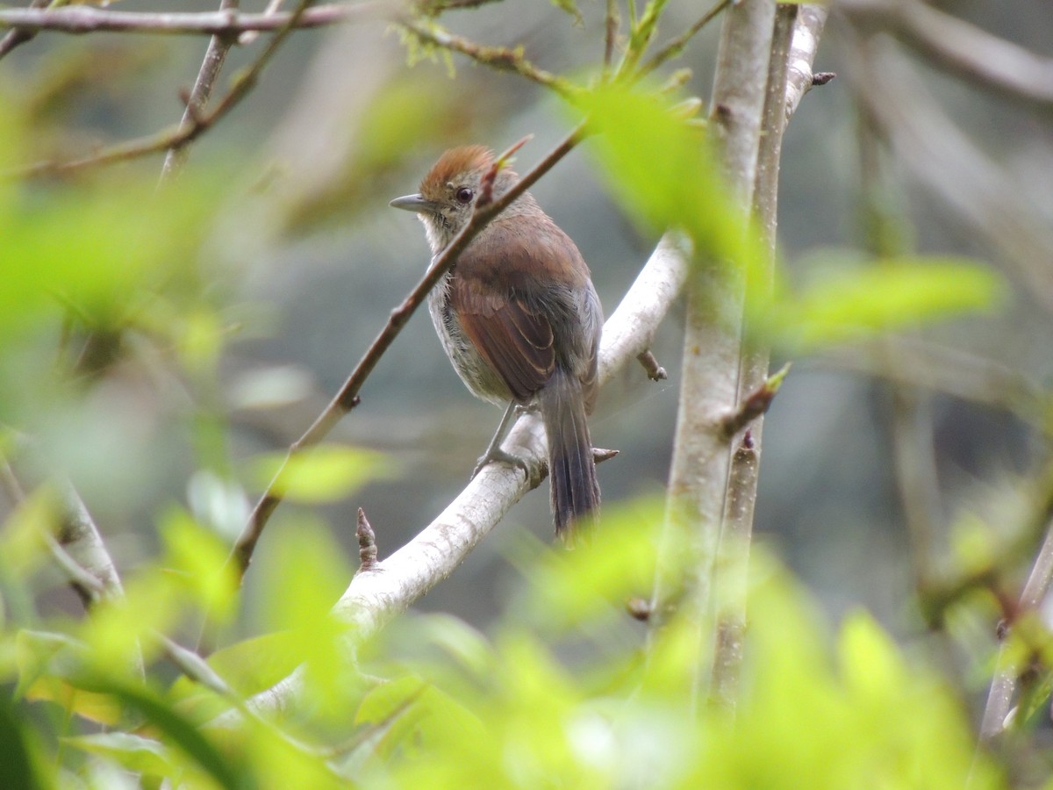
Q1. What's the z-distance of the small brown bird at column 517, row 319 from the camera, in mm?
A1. Approx. 565 mm

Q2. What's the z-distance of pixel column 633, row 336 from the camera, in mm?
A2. Approx. 478 mm

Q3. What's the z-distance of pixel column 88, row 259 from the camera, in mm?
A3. Approx. 208 mm

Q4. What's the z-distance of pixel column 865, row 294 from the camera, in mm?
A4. Approx. 230 mm

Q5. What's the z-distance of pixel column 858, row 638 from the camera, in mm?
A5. Approx. 264 mm

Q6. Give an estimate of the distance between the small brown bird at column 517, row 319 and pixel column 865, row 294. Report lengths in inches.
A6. Approx. 13.4 in

